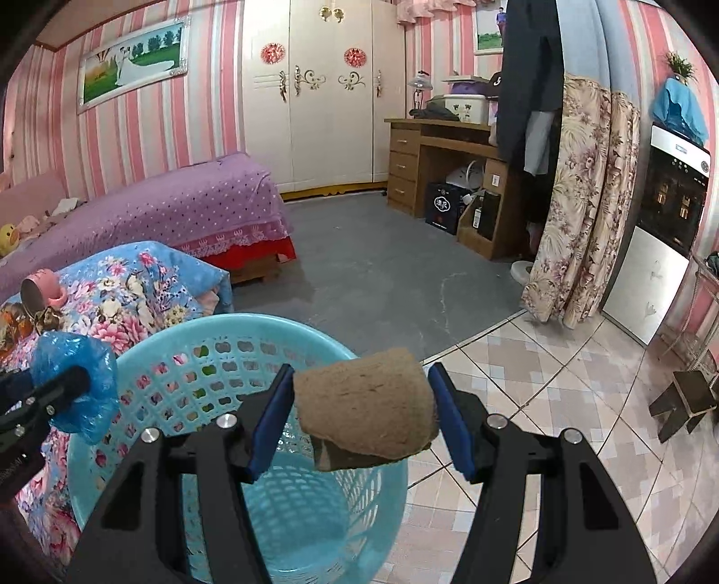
What's the range from the camera to point (168, 231)?
about 32.6 inches
what is distance of point (501, 311) to the camera
about 41.0 inches
Is the distance from the camera to point (326, 111) smaller than the distance from the camera to point (552, 426)? True or false?
false
Compute the depth difference, point (215, 161) minus point (390, 443).
about 63.0 inches
How far from the camera would you say point (310, 170) is?
about 89.7 inches
I'm wondering how far point (168, 231) is from point (501, 311).
about 52.9 inches
Determine the distance from point (390, 443) to point (215, 161).
about 87.0 inches
Let me check the distance from point (326, 111) to point (310, 170).
about 22.7 inches
